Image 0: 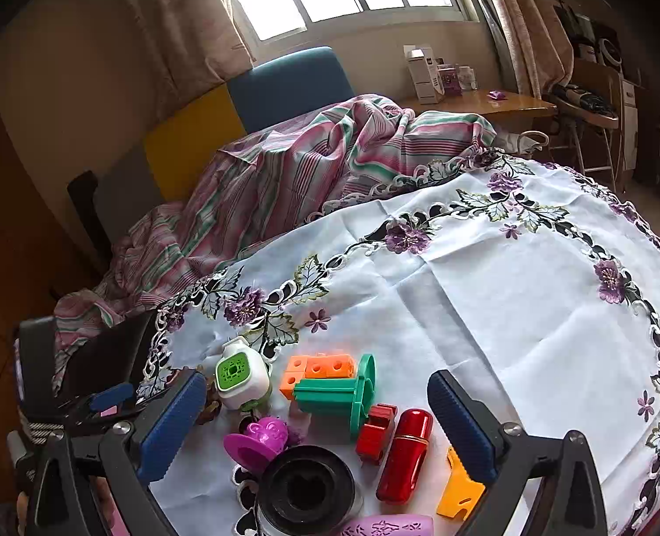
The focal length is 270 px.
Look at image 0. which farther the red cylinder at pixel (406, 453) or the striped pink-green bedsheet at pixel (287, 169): The striped pink-green bedsheet.
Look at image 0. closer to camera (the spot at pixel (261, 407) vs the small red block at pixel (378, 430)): The small red block at pixel (378, 430).
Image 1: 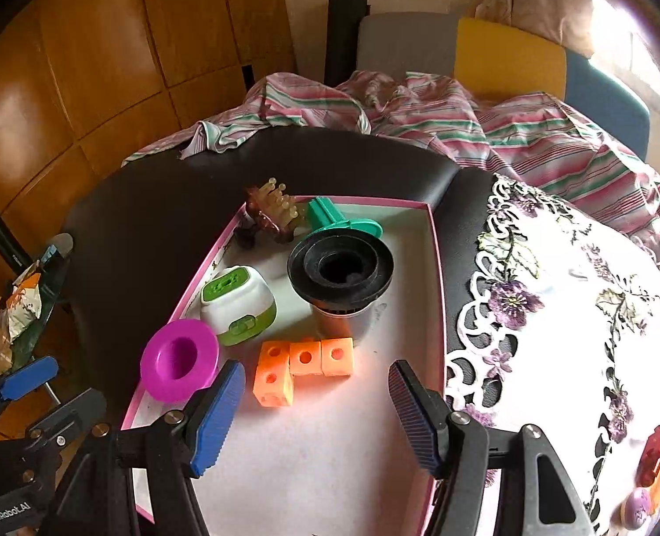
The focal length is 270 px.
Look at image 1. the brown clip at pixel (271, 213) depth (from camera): 22.7 cm.
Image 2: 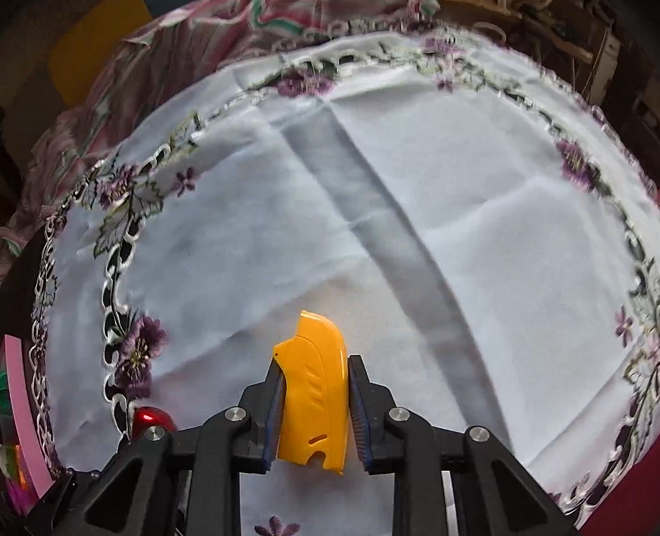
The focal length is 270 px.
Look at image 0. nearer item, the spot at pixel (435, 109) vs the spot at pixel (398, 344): The spot at pixel (398, 344).
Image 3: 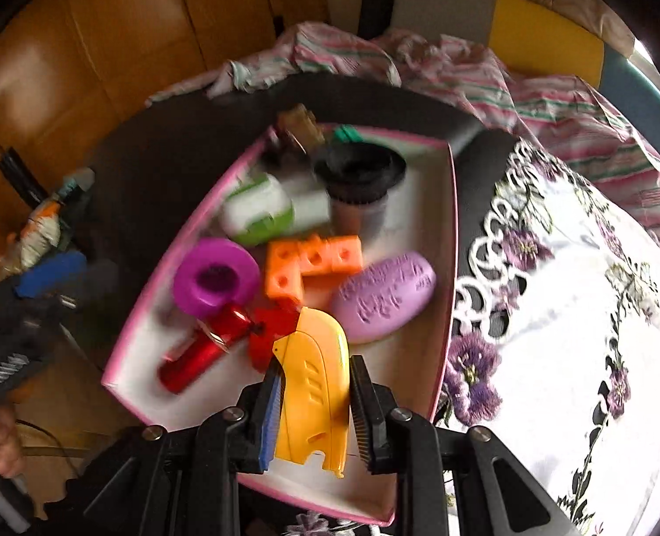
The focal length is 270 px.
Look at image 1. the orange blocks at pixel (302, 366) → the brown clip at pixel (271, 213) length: 13.4 cm.
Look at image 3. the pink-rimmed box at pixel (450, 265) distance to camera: 15.7 cm.
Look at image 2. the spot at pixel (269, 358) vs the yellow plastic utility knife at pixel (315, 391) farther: The spot at pixel (269, 358).
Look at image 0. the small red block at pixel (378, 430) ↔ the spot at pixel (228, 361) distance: 15.3 cm.
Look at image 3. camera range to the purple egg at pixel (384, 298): 14.5 cm.
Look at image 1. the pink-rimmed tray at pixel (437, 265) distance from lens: 18.9 cm.
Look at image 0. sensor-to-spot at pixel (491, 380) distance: 17.6 cm.
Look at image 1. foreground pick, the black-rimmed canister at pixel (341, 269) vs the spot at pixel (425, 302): The black-rimmed canister at pixel (341, 269).
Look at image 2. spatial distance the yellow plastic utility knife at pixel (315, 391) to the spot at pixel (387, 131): 18.3 cm.
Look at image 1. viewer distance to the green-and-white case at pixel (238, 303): 15.8 cm.
